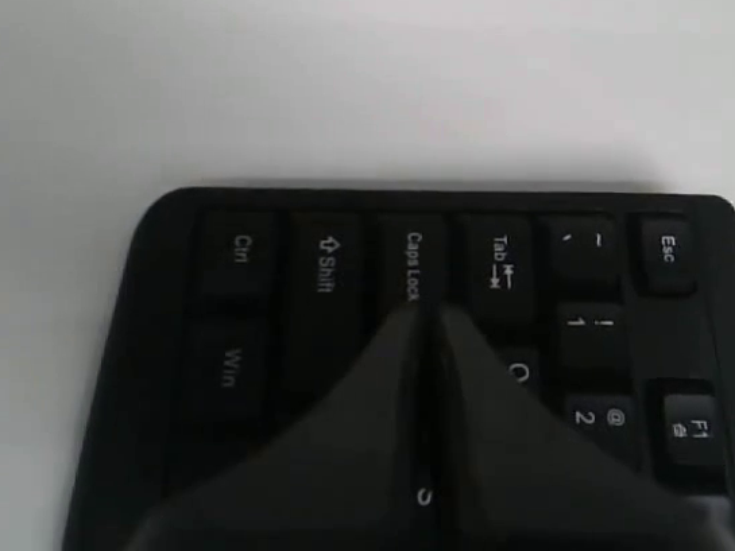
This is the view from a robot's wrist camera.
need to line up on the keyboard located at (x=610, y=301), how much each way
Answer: 4.1cm right, 0.2cm up
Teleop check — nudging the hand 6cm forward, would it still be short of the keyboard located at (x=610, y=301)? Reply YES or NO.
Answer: NO
